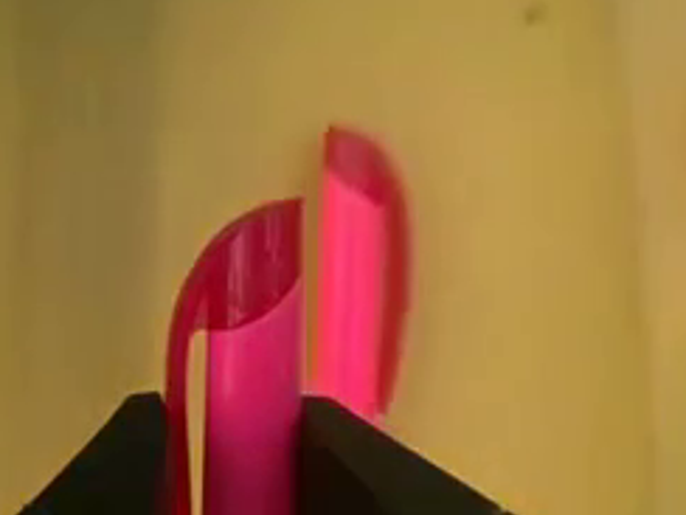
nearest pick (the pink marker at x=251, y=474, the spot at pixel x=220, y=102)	The pink marker at x=251, y=474
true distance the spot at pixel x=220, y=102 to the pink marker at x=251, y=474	9.1 centimeters
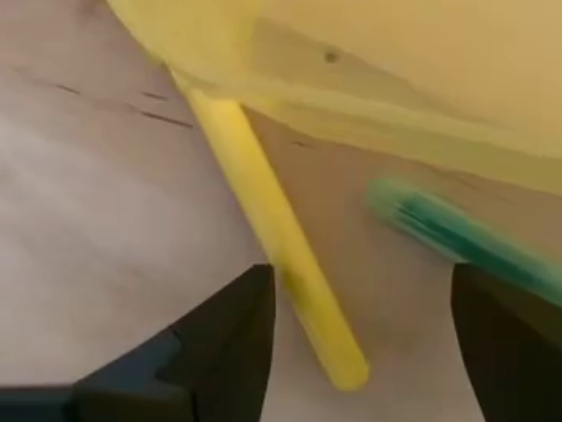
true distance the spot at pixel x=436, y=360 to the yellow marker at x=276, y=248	4.8 centimeters
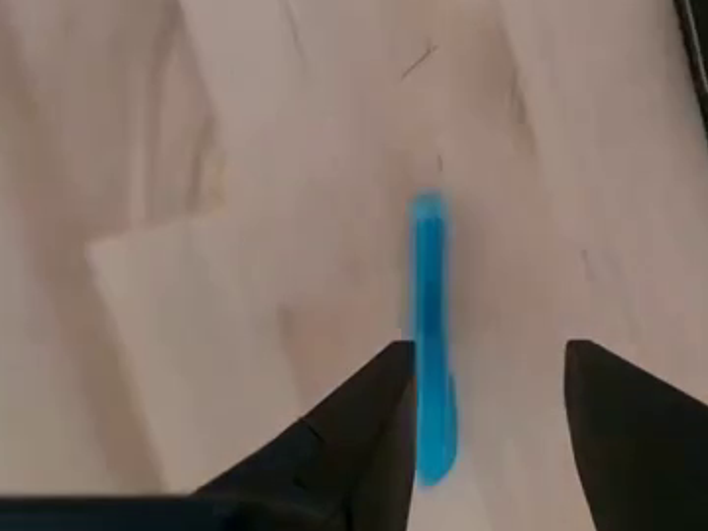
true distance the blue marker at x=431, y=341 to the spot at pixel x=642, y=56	11.3 centimeters
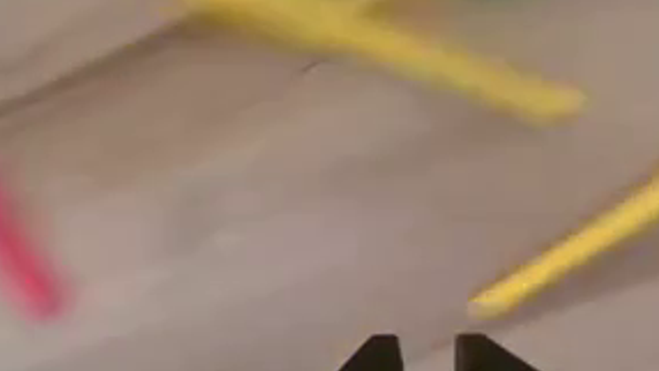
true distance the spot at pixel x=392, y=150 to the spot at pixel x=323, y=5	5.3 centimeters
